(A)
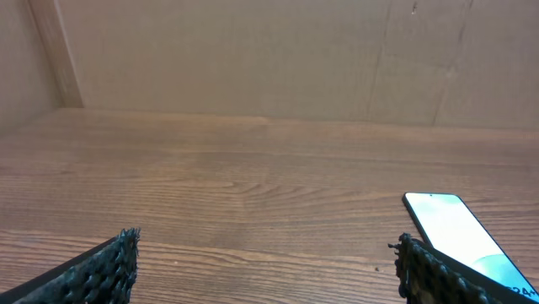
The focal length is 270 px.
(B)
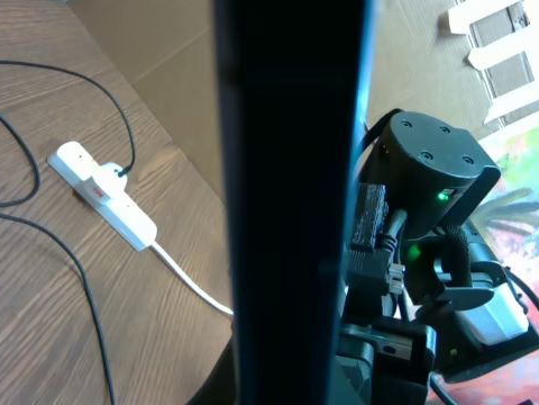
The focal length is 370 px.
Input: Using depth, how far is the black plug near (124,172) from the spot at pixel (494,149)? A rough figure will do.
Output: 91 cm
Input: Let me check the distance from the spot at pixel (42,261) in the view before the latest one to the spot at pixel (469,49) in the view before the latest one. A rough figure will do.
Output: 73 cm
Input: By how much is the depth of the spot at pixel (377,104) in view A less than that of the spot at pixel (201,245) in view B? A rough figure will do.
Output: 24 cm
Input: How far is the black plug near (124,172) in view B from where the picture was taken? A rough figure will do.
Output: 60 cm
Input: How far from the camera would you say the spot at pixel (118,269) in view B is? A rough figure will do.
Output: 58 cm
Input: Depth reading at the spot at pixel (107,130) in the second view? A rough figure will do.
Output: 72 cm
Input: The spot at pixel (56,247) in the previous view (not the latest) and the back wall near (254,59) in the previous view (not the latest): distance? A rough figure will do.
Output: 44 cm
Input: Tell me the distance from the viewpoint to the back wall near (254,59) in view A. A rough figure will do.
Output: 55 cm
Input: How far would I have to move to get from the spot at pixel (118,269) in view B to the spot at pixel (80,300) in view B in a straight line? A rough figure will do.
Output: 9 cm
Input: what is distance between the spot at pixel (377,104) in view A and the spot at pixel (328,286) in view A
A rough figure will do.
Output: 43 cm
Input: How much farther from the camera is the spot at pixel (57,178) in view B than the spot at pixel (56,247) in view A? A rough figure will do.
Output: 26 cm
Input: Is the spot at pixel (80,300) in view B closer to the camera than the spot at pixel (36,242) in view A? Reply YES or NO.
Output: NO
